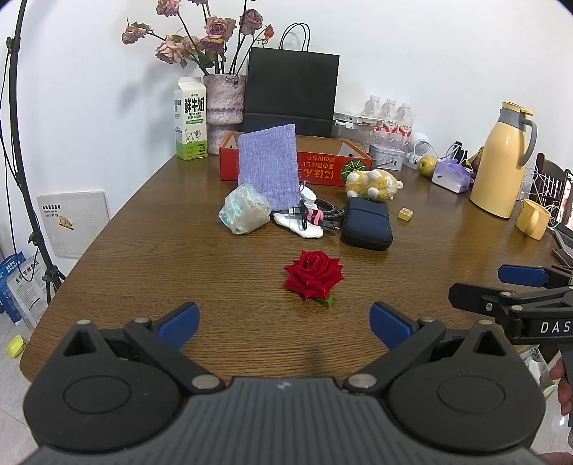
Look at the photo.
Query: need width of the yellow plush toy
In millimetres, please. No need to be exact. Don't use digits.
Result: fifty-two millimetres
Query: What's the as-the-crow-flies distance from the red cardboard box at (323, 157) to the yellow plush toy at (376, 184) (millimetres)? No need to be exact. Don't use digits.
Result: one hundred fifty-five millimetres
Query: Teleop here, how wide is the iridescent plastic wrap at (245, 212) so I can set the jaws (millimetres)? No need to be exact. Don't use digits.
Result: sixty-two millimetres
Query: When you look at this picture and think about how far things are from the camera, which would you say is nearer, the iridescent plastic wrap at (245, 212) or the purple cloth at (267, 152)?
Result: the iridescent plastic wrap
